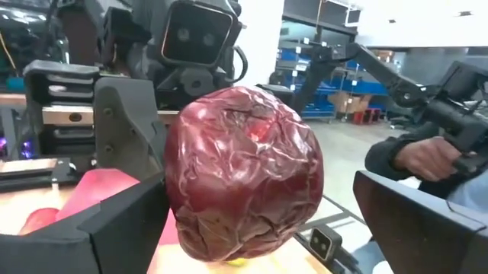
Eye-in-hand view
- Are my fingertips within 0.02 m of the red fruit seen at (242, 154)? (yes/no)
- No.
